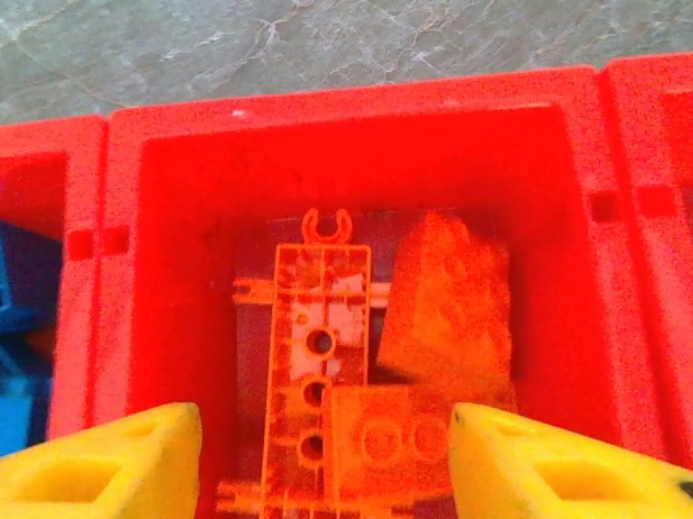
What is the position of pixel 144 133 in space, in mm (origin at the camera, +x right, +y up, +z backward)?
(-50, 31, -124)

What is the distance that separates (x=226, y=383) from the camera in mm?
173

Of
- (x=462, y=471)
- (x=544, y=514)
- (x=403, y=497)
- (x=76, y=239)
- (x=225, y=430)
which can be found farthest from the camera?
(x=225, y=430)

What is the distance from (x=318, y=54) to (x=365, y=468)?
0.526ft

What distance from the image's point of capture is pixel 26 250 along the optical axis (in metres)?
0.169

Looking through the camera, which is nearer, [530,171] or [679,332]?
[679,332]

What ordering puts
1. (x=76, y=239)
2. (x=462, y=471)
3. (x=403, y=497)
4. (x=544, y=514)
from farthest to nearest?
(x=403, y=497) → (x=76, y=239) → (x=462, y=471) → (x=544, y=514)

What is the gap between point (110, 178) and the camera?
0.123 metres

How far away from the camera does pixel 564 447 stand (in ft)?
0.248

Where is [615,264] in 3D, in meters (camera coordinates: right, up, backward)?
(0.057, -0.001, -0.110)

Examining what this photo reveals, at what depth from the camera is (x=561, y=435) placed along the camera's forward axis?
0.079 metres

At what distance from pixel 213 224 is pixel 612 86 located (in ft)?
0.400

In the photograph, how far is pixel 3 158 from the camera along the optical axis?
0.421 feet

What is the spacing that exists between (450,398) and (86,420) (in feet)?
0.312

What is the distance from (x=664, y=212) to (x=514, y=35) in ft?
0.411

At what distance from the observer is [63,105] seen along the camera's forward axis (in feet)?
0.716

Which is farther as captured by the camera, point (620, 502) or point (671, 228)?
point (671, 228)

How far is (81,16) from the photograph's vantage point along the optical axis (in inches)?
8.91

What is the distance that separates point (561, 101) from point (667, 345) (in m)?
0.057

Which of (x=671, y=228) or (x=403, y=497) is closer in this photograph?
(x=671, y=228)

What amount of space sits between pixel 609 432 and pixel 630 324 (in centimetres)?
2.3

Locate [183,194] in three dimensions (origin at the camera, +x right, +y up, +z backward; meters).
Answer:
(-0.046, 0.019, -0.143)

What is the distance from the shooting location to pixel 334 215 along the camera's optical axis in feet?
0.613
